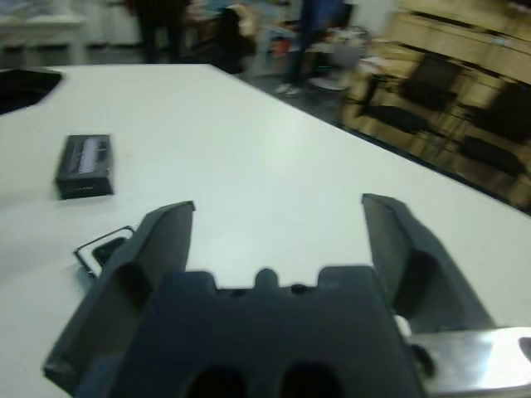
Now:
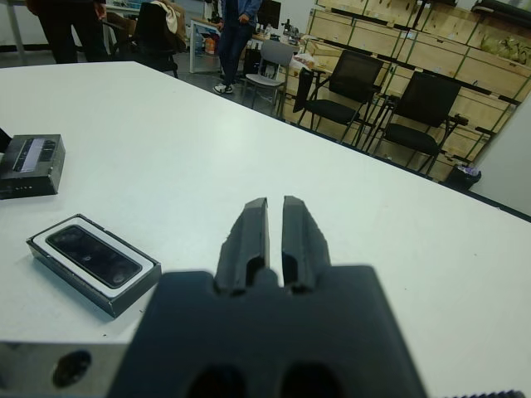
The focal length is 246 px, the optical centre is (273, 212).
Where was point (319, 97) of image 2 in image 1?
[384, 103]
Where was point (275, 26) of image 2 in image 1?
[344, 29]
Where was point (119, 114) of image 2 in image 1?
[183, 118]
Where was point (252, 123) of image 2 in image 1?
[313, 133]
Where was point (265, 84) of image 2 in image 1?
[328, 89]
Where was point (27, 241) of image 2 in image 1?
[74, 252]
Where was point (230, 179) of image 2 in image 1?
[283, 195]
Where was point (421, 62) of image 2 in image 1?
[511, 71]
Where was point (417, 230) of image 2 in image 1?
[506, 284]
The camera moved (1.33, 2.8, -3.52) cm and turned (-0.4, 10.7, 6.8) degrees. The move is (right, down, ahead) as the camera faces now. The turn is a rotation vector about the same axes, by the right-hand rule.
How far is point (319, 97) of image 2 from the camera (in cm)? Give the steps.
In image 1: (384, 103)
Lens distortion: small
Without the rotation = (384, 103) rotated by (0.4, -10.7, -6.8) degrees = (320, 98)
Disparity in x = 320 - 319 = 1 px, too small to triangulate
Depth by eye ≈ 258.5 cm
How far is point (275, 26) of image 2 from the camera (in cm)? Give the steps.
In image 1: (344, 29)
Lens distortion: small
Without the rotation = (344, 29) rotated by (0.4, -10.7, -6.8) degrees = (275, 27)
Disparity in y = 27 - 26 = 1 px, too small to triangulate
Depth by eye ≈ 324.8 cm
